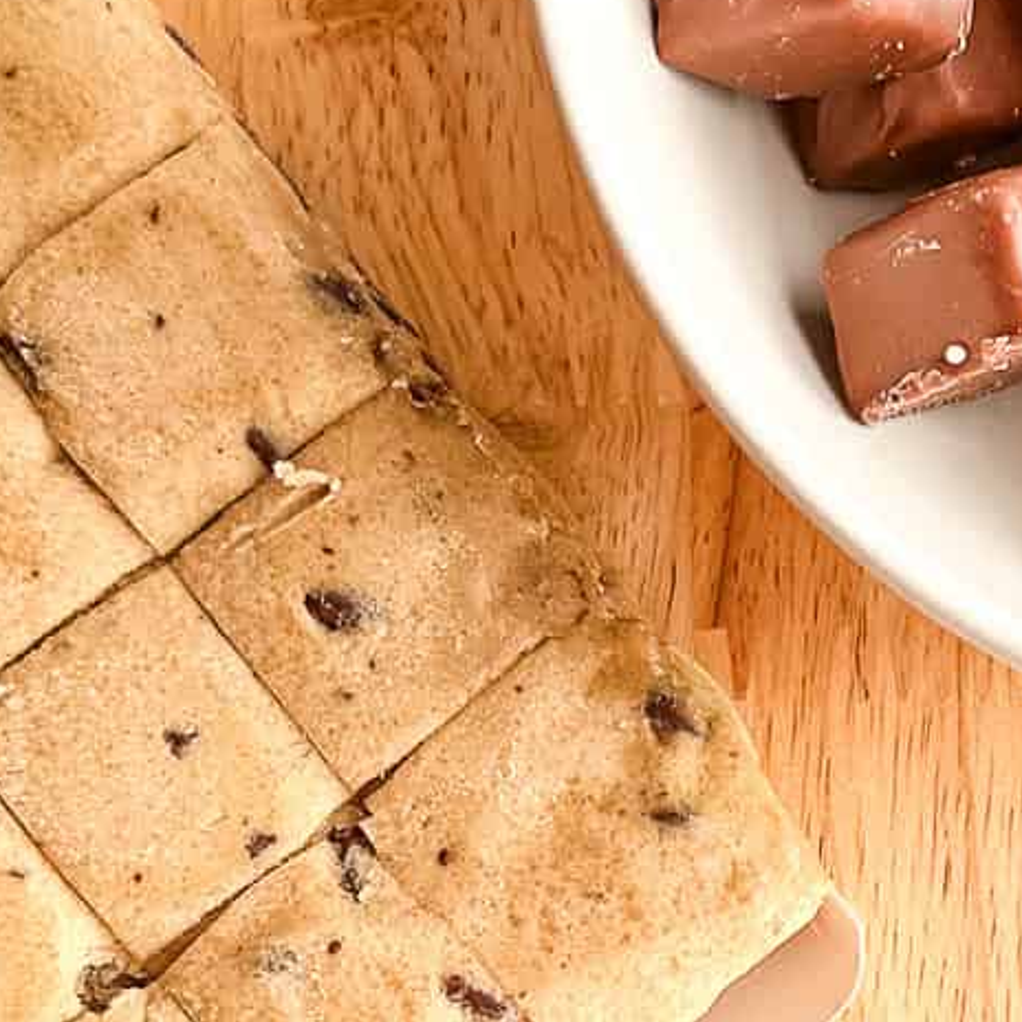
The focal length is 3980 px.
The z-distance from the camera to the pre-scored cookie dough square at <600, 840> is 425 mm.
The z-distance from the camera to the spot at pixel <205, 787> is 425 mm.
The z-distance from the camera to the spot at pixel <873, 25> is 388 mm.
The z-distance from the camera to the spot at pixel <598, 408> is 454 mm.
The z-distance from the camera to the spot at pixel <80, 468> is 428 mm.
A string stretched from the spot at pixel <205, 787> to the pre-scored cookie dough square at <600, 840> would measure 42 mm.
